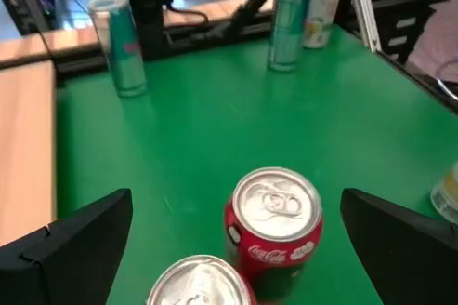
**Question:** In the approach direction, what's the distance between the fingertips and the cans @ (274, 226)?
**Answer:** 6.8 cm

**Question:** Determine the left-right offset of the cans @ (274, 226) from the fingertips.
**Answer:** right by 3.2 cm

**Question:** gripper cam: up or down to line up with the cans @ (274, 226)?
**Answer:** down

